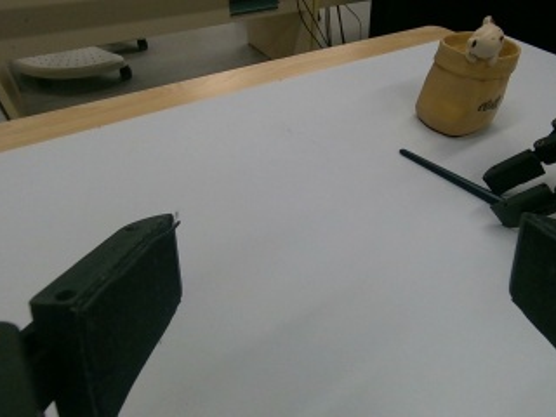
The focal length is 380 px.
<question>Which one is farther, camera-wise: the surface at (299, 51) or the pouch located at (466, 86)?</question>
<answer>the surface at (299, 51)</answer>
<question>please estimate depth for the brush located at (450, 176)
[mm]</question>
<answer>306 mm</answer>
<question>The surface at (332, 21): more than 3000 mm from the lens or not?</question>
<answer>no</answer>
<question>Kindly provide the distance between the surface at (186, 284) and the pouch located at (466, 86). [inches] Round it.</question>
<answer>11 in</answer>
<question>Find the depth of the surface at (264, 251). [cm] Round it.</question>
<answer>26 cm</answer>
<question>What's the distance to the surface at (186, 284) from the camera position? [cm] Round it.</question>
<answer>24 cm</answer>
